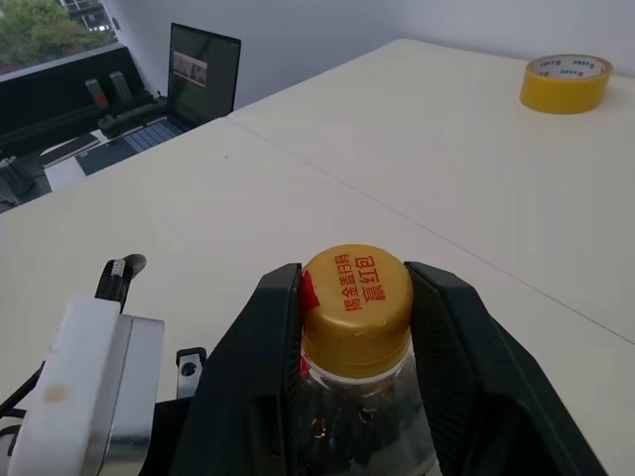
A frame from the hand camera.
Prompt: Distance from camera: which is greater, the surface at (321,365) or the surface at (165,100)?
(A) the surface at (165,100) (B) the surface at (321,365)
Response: A

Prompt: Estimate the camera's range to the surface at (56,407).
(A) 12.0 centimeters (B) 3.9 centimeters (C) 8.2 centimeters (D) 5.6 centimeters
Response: C

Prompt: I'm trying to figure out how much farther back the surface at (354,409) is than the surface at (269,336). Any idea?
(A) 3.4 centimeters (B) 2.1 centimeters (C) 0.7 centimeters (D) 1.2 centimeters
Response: A

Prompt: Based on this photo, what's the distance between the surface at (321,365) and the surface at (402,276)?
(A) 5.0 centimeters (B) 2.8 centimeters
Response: B

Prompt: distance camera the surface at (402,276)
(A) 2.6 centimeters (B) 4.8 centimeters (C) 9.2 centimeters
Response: C

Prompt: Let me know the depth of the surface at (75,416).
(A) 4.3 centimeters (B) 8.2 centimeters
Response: B

